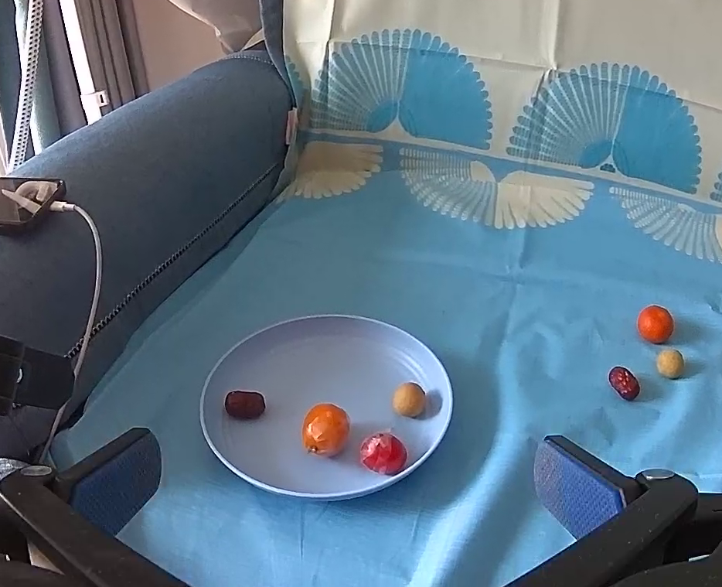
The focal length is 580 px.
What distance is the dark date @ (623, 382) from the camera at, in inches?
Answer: around 17.6 in
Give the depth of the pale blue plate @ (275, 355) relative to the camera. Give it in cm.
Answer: around 50.0 cm
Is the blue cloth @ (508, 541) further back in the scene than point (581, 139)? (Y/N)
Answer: N
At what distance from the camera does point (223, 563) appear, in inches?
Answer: around 13.9 in
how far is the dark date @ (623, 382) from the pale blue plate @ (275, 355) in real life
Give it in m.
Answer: around 0.300 m
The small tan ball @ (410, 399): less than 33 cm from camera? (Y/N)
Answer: N
